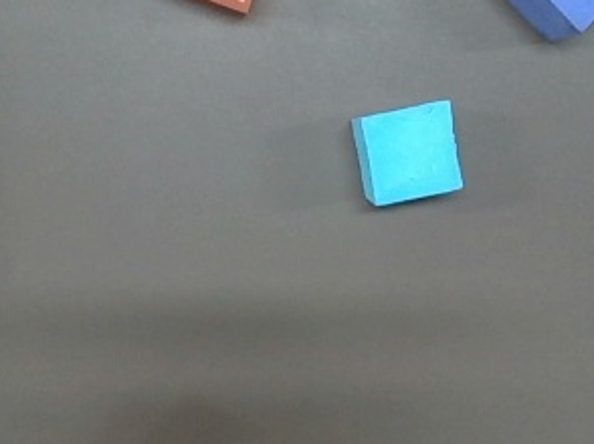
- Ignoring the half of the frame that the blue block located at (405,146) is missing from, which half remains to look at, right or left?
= right
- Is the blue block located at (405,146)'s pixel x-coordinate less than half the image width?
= no
